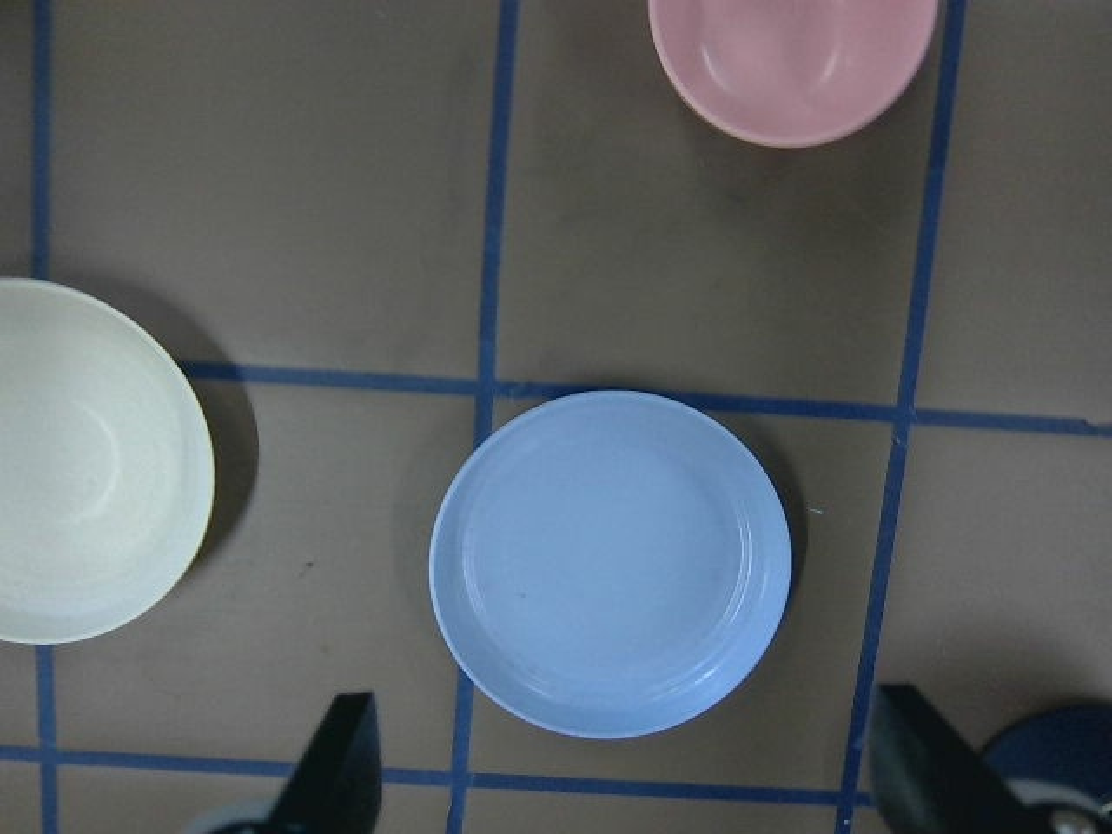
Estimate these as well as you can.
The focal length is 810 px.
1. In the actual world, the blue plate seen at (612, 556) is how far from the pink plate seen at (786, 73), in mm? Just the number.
280
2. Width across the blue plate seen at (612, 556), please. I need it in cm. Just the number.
20.2
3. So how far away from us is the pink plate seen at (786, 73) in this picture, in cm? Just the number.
42.4
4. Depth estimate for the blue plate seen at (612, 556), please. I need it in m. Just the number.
0.469
